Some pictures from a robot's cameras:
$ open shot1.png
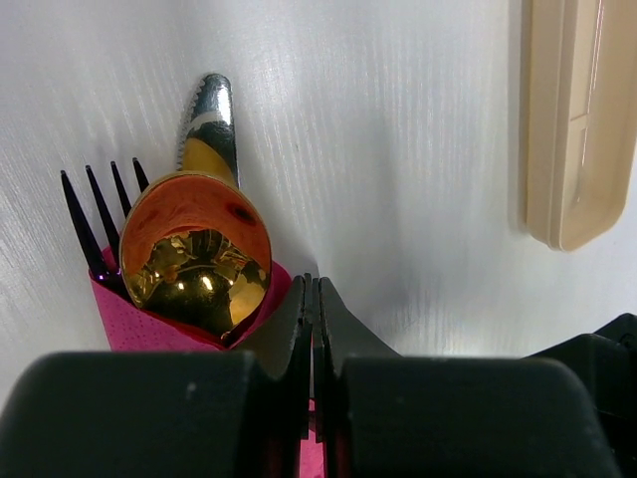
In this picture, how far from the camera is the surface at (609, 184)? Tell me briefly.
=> It's about 19.4 centimetres away.
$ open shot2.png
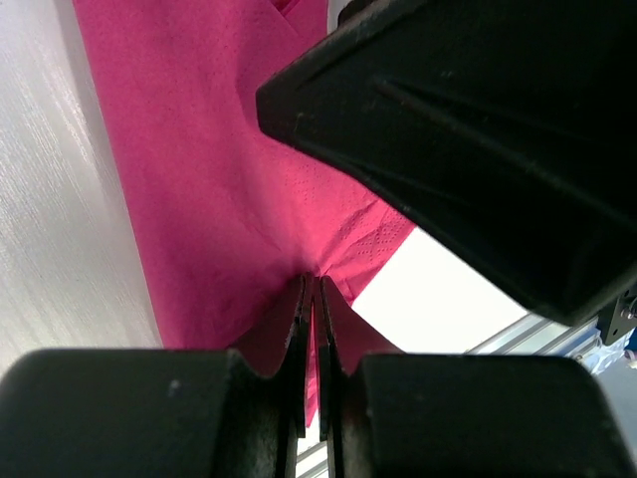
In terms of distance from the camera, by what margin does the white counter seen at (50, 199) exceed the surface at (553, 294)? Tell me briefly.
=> It's 3.4 centimetres deeper.
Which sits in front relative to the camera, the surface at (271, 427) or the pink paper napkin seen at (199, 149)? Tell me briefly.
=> The surface at (271, 427) is closer to the camera.
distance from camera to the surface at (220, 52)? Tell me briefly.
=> Somewhere near 10.2 centimetres.
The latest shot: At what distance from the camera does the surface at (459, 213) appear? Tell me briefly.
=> The depth is 8.0 centimetres.
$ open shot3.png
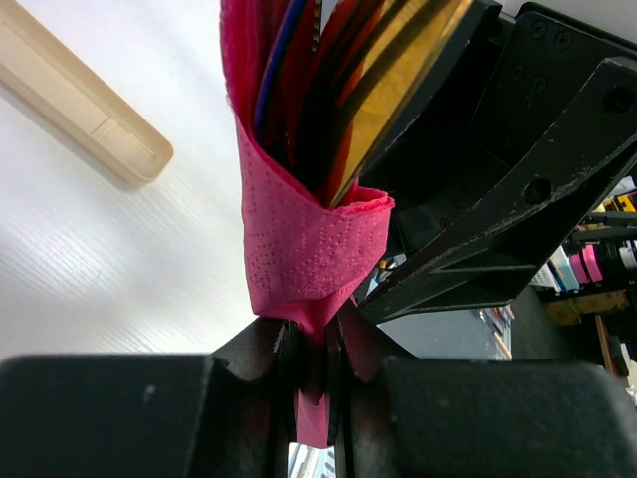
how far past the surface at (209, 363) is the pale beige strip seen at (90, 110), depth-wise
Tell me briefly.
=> Something like 27.3 centimetres.
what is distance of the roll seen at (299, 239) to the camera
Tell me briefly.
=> It's about 8.5 centimetres away.
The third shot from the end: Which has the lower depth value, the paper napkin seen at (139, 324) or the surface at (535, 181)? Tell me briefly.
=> Looks like the paper napkin seen at (139, 324).
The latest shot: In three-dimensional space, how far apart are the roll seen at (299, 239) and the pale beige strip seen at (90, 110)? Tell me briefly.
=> About 30.3 centimetres apart.
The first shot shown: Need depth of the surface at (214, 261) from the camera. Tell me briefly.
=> Maybe 12.2 centimetres.
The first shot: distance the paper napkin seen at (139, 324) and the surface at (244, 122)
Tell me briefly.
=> It comes to 7.0 centimetres.
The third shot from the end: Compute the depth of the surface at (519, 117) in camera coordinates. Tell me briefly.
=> Close to 17.3 centimetres.
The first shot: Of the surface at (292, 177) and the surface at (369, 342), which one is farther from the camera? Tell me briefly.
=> The surface at (292, 177) is more distant.
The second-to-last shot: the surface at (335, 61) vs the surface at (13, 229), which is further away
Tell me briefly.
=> The surface at (13, 229), I'd say.
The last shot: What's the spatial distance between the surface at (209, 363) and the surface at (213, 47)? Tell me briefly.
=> Around 48.4 centimetres, point to point.
